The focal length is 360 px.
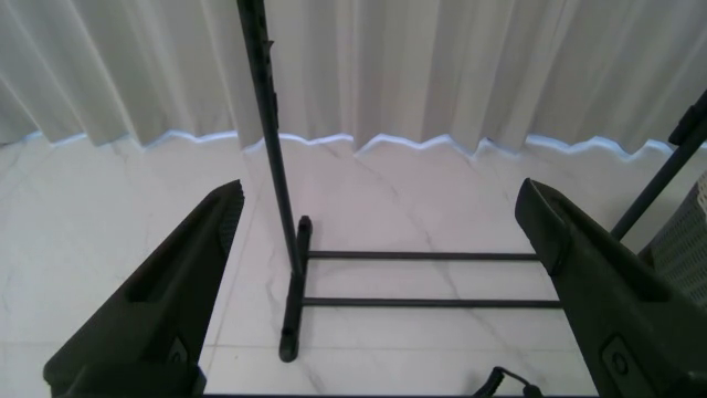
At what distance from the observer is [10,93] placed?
1220 millimetres

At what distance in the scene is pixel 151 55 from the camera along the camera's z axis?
1.171 metres

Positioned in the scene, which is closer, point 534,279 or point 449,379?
point 449,379

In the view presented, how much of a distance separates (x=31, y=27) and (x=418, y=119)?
4.043 feet

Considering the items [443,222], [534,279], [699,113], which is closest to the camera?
[699,113]

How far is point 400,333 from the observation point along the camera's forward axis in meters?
0.827

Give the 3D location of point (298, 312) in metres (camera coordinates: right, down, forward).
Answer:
(-0.124, 0.261, 0.826)

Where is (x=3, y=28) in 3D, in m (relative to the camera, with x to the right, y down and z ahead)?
(-1.053, -0.518, 1.067)

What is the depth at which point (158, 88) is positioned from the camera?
4.112 feet

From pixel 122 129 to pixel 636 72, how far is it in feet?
6.001

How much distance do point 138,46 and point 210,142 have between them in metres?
0.379

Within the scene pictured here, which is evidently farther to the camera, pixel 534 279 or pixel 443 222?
pixel 443 222

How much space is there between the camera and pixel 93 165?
1.245 m

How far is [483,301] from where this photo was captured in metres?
0.877

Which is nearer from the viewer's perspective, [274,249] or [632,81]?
[274,249]

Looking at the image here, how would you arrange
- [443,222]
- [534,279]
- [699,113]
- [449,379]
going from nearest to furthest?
[699,113], [449,379], [534,279], [443,222]

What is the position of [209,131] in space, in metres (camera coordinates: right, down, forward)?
(-0.546, -0.263, 1.356)

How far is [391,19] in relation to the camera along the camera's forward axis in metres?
1.079

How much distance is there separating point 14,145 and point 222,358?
1.242 metres

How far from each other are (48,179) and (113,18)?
1.914 feet

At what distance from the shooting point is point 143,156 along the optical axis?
1287 millimetres

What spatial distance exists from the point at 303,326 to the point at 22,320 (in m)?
0.665

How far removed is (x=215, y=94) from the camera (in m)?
1.244
